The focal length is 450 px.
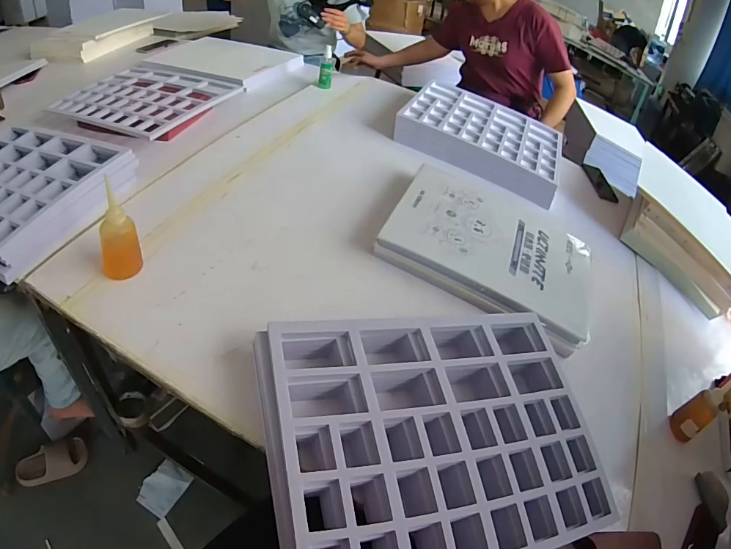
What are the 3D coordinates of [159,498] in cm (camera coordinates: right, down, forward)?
(-53.8, 60.4, 101.1)

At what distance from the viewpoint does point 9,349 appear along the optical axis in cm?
66.6

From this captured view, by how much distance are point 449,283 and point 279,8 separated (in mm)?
1335

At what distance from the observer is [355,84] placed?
1363 millimetres

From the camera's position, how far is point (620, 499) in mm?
555

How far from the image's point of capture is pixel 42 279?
0.58 m

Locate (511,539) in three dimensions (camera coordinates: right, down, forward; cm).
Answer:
(18.3, 28.5, 42.9)

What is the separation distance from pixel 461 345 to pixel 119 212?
54.0cm

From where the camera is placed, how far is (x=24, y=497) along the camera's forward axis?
86.3 centimetres

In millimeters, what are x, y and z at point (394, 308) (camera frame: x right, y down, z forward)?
(47, 53, 712)

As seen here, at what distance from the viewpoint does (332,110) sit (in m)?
1.20

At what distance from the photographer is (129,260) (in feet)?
2.02

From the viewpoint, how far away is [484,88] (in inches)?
60.72

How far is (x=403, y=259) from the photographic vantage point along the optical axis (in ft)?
2.55

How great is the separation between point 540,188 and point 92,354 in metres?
1.11
